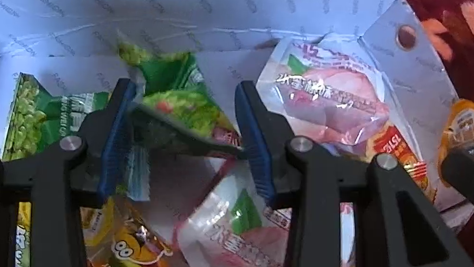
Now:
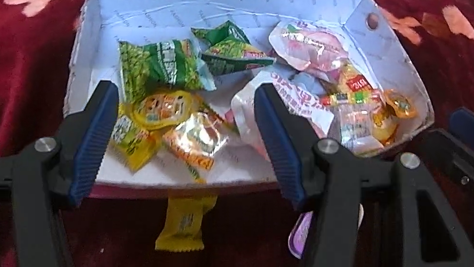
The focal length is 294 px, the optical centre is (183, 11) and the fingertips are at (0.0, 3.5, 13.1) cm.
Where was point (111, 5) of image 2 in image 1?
[0, 27]
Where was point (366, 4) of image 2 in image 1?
[399, 10]
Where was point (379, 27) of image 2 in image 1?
[417, 47]
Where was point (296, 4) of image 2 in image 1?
[299, 13]
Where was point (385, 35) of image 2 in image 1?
[426, 59]
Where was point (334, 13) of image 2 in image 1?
[351, 23]
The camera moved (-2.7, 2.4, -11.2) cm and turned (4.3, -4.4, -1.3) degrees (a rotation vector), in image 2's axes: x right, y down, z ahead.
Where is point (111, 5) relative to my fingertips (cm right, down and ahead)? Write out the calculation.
Match in image 1: (0, 27)
Lens distortion: too large to triangulate
Estimated depth ≈ 26.2 cm
Right of the camera ≈ -6.6 cm
Down from the camera ≈ -0.6 cm
From the fingertips = (right, down, depth) - fingertips = (-6.6, -0.6, 26.2) - (0.0, 3.5, 13.1) = (-6.6, -4.1, 13.1) cm
Would the fingertips close on that exact spot? no
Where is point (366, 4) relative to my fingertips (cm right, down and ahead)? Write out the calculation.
Match in image 1: (399, 10)
Lens distortion: too large to triangulate
Estimated depth ≈ 26.9 cm
Right of the camera ≈ 19.5 cm
Down from the camera ≈ -0.8 cm
From the fingertips = (right, down, depth) - fingertips = (19.5, -0.8, 26.9) - (0.0, 3.5, 13.1) = (19.5, -4.3, 13.8) cm
Would the fingertips close on that exact spot? no
